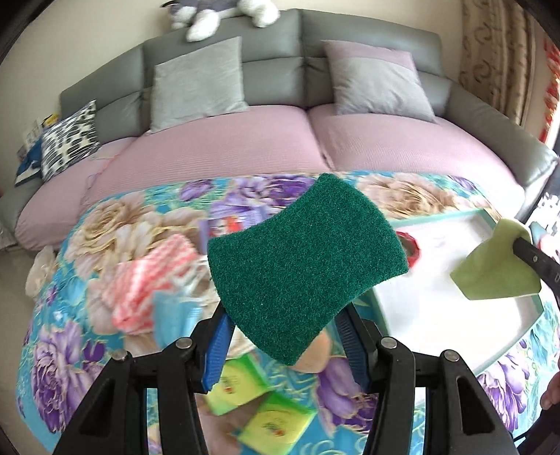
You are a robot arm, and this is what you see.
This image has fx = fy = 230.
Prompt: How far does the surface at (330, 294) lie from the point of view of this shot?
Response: The distance between the camera and the surface at (330, 294) comes out to 10.1 centimetres.

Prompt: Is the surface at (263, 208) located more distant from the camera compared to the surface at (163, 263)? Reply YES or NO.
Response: YES

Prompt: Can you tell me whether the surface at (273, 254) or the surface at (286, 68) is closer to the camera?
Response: Looking at the surface at (273, 254) and the surface at (286, 68), what sits nearer the lens is the surface at (273, 254).

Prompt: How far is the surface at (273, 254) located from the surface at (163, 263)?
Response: Measured in 3D, the distance from the surface at (273, 254) to the surface at (163, 263) is 23.8 centimetres.

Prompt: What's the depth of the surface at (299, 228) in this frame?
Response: From where the picture was taken, the surface at (299, 228) is about 11.4 centimetres away.

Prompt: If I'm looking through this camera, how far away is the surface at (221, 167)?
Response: The distance between the lens and the surface at (221, 167) is 47.8 centimetres.

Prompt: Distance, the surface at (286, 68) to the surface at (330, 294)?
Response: The surface at (286, 68) and the surface at (330, 294) are 99.4 centimetres apart.

